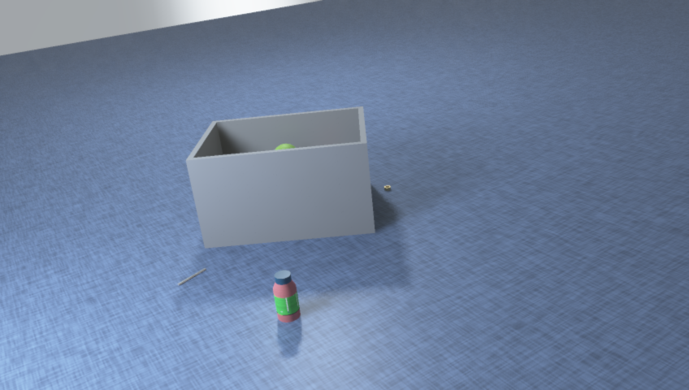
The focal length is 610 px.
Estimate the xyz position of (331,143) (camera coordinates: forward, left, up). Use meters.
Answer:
(1.635, 0.036, 0.138)

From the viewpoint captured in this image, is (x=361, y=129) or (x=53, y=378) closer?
(x=53, y=378)

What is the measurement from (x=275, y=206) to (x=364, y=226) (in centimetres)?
21.0

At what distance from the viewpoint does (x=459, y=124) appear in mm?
2093

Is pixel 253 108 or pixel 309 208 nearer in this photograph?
pixel 309 208

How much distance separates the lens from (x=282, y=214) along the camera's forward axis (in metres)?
1.402

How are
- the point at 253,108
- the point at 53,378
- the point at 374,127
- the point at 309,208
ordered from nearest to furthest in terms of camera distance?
the point at 53,378 → the point at 309,208 → the point at 374,127 → the point at 253,108

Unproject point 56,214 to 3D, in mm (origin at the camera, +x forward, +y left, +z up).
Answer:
(1718, 806, -56)

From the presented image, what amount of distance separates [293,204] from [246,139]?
327mm

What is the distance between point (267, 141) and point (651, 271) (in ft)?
3.150

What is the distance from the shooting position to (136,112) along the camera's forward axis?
8.906 feet

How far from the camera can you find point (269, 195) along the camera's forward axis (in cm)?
138.3

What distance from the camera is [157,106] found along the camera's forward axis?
277.2 cm

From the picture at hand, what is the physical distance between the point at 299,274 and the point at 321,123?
0.485 metres

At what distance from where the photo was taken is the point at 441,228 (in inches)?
55.38

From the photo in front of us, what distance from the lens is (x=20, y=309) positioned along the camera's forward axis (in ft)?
4.162

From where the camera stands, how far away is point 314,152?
1342mm
